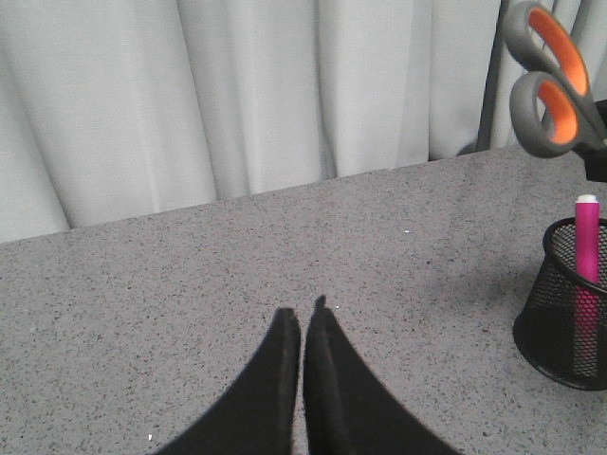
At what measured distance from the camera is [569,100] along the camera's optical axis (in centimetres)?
22.6

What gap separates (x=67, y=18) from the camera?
415mm

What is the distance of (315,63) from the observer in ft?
1.691

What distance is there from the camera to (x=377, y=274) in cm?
44.0

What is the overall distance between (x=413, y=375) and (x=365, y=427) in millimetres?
309

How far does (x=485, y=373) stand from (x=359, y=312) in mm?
106

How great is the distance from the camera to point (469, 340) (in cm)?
37.7

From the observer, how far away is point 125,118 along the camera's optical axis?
0.466 metres

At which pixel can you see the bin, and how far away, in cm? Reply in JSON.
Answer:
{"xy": [545, 322], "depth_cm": 34.9}

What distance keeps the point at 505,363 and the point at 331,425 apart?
34.0 centimetres

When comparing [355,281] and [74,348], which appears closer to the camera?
[74,348]

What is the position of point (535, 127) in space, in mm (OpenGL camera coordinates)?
(99, 35, -203)

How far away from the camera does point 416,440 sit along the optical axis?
0.064 metres

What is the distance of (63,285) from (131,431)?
0.170 m

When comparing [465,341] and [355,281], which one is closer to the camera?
[465,341]

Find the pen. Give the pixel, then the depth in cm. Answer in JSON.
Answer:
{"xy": [586, 243], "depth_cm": 33.8}

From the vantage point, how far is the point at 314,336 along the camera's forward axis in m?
0.095

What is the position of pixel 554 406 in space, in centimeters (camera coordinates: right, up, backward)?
(17.5, -13.8, -33.0)

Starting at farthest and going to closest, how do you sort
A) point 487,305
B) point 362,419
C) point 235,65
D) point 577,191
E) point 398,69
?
1. point 577,191
2. point 398,69
3. point 235,65
4. point 487,305
5. point 362,419
